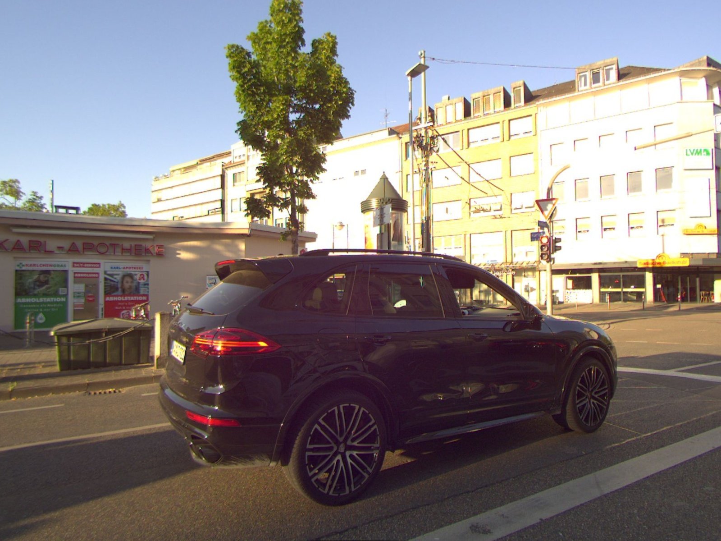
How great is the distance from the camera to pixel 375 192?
51.0ft

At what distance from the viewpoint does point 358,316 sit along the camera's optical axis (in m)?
3.24

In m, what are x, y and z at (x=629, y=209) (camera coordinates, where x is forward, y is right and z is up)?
(34.14, 20.56, 4.44)

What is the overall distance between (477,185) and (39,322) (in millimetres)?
34634

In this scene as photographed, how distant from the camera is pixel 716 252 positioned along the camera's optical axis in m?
32.7

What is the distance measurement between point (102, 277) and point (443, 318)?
54.3 feet

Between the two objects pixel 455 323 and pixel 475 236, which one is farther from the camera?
pixel 475 236

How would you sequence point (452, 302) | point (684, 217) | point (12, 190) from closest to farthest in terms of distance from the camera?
point (452, 302) → point (684, 217) → point (12, 190)

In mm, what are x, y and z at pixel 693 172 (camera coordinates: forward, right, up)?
(32374, 24130, 6810)

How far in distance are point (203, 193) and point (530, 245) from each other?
4463cm

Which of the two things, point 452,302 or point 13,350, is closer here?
point 452,302

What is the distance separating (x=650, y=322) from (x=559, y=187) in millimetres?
27592

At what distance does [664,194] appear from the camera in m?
32.8

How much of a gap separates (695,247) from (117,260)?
36769 mm

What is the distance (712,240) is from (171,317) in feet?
131

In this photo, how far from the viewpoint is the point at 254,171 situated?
10.2m

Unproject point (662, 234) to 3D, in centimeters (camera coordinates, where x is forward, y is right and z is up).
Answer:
(3276, 2219, 256)

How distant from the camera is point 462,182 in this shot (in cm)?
4145

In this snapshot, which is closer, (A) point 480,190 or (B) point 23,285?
(B) point 23,285

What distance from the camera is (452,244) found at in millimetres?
42082

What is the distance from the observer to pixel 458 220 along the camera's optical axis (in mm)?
41556

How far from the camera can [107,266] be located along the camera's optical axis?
660 inches

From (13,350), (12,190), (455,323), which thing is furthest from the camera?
(12,190)
